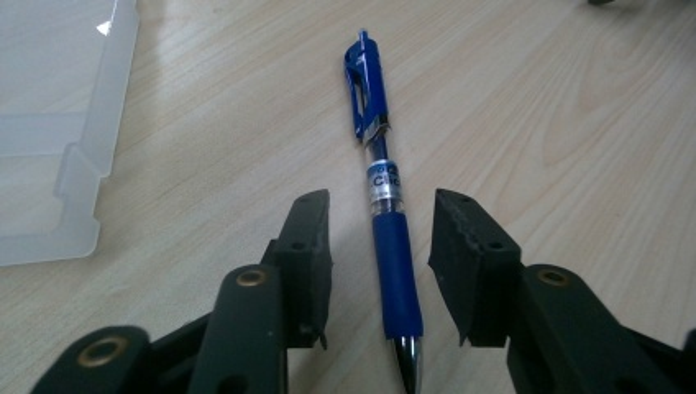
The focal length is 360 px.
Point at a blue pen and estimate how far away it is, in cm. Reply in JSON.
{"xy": [402, 319], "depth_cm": 10.5}
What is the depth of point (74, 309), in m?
0.105
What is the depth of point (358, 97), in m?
0.147
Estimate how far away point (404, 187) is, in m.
0.136
